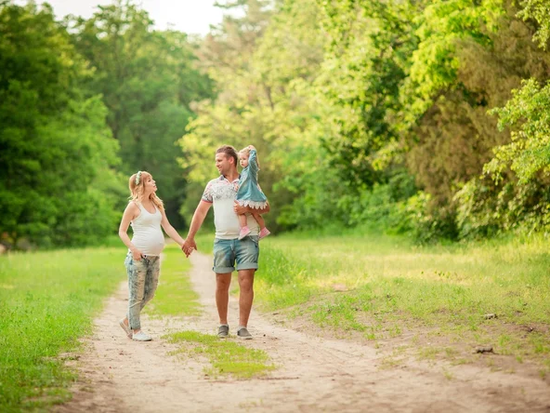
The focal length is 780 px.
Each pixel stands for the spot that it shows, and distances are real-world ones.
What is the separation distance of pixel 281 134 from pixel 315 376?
129 ft

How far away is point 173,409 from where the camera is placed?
6277 mm

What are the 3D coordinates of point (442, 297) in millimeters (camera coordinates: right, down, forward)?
(2455, 1326, 11461)

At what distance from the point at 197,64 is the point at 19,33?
96.6ft

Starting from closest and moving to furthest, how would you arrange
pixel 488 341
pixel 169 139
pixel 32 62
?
pixel 488 341, pixel 32 62, pixel 169 139

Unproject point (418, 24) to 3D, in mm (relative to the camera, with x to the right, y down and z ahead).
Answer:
(4265, -5397, 23266)

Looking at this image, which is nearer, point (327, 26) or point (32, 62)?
point (327, 26)

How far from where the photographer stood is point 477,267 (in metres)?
15.0

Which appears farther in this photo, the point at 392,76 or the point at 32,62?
the point at 32,62

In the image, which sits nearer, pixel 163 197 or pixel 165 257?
pixel 165 257

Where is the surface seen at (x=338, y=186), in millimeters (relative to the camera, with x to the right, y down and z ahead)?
(3388, -1064, 41687)

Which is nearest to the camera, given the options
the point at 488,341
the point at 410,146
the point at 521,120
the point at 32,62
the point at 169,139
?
the point at 488,341

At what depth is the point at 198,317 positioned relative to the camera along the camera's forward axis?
41.6 feet

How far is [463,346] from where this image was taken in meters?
8.25

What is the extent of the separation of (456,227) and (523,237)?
5.20 m

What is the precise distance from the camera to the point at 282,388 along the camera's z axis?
273 inches

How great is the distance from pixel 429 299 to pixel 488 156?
368 inches

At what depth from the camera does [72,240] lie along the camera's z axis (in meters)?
47.1

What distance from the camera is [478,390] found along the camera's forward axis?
651cm

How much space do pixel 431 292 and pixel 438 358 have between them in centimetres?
417

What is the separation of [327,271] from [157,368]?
878 cm

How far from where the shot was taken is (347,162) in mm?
27141

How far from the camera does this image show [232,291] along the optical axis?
1714 cm
